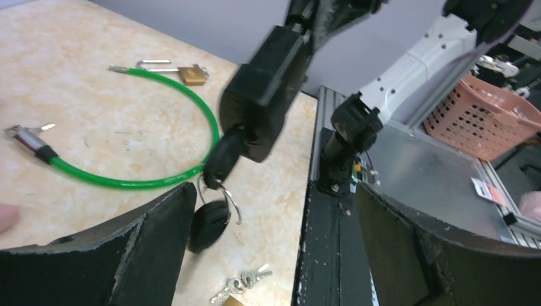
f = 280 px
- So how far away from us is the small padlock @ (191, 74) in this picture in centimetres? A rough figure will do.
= 61
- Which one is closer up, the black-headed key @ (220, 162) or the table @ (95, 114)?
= black-headed key
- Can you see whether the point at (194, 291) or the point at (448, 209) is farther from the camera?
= point at (448, 209)
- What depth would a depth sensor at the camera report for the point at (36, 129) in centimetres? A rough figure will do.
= 40
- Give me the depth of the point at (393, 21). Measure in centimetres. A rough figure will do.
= 67
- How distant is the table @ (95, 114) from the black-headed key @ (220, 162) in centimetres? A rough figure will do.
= 45
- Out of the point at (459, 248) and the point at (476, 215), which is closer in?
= point at (459, 248)
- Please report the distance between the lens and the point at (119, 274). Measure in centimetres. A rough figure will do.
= 8
